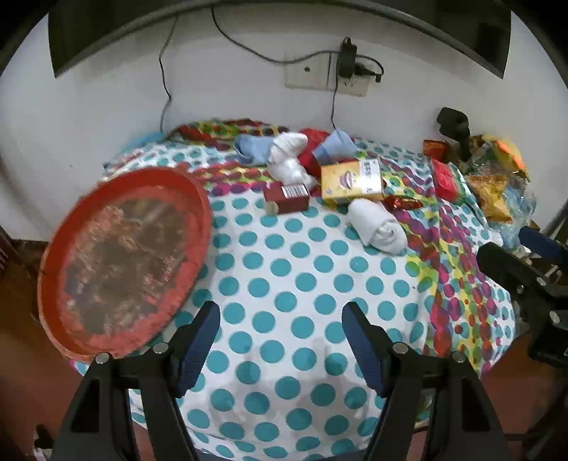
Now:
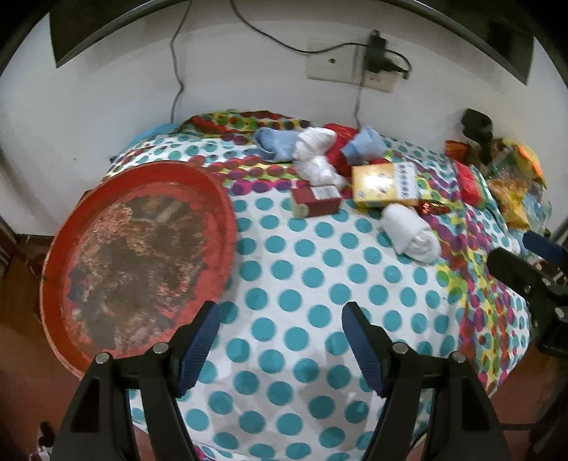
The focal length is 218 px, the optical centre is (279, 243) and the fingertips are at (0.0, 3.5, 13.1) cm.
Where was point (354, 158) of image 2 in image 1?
[324, 159]
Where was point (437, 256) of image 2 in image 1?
[403, 246]
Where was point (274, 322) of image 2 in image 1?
[244, 306]
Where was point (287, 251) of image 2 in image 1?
[258, 245]
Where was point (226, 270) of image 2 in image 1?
[203, 261]
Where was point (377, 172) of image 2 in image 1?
[343, 170]
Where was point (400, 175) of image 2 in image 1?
[365, 172]
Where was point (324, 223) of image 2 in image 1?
[294, 219]
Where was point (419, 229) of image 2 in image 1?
[384, 220]
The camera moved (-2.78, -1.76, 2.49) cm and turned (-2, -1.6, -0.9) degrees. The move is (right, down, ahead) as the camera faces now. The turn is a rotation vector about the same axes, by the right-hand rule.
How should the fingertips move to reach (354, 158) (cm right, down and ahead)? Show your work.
Same point in image 1: (324, 159)
Lens distortion: too large to triangulate
Depth ≈ 28.9 cm
Right of the camera ≈ 11.0 cm
Down from the camera ≈ -12.6 cm
Offset = (right, down, depth) - fingertips = (11.0, -12.6, 28.9) - (0.0, 3.5, 13.1) = (11.0, -16.1, 15.8) cm
Would the fingertips close on that exact spot? no
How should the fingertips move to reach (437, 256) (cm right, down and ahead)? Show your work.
Same point in image 1: (403, 246)
Lens distortion: too large to triangulate
Depth ≈ 21.8 cm
Right of the camera ≈ 19.4 cm
Down from the camera ≈ 1.5 cm
Offset = (right, down, depth) - fingertips = (19.4, 1.5, 21.8) - (0.0, 3.5, 13.1) = (19.4, -2.0, 8.7) cm
Would the fingertips close on that exact spot? no
